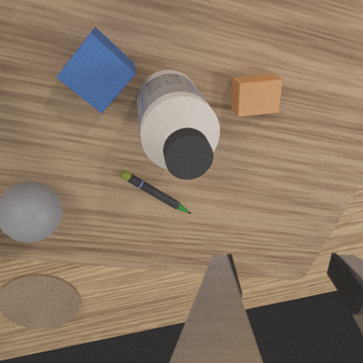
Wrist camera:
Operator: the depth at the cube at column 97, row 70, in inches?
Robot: 9.2
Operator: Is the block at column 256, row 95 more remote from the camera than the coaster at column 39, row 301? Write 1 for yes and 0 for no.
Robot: 0
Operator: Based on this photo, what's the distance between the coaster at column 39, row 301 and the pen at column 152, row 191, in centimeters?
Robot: 21.2
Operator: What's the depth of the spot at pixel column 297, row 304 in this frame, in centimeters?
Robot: 170.8
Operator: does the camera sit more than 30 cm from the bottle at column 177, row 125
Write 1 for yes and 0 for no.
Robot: 0
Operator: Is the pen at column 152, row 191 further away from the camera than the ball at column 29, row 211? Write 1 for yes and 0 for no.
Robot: 1
